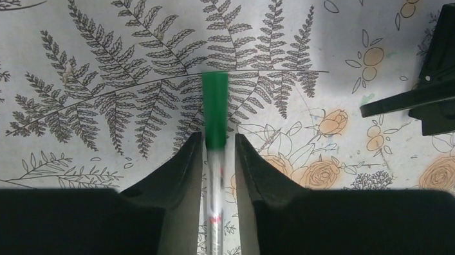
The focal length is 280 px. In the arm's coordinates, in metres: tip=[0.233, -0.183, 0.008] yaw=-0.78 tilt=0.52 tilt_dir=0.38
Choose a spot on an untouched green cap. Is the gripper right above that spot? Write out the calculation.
Untouched green cap: pixel (213, 78)
Where the gripper would land: (219, 138)
Error right in the picture ≈ -0.003 m
Error up in the picture ≈ 0.033 m
Picture right, in the arm's axes = (cos(yaw), sin(yaw)) = (cos(-0.78), sin(-0.78)) = (0.711, -0.703)
Picture up, in the arm's axes = (-sin(yaw), cos(yaw)) = (0.703, 0.711)
Move = error right · picture right + error up · picture up = -0.003 · (0.711, -0.703) + 0.033 · (0.703, 0.711) = (0.021, 0.026) m
Goal = tip + move = (0.233, -0.183) + (0.021, 0.026) = (0.254, -0.157) m
Length of the move = √(0.021² + 0.026²) = 0.033 m
Lined up (within 0.02 m)? 0.033 ≥ 0.02, so no
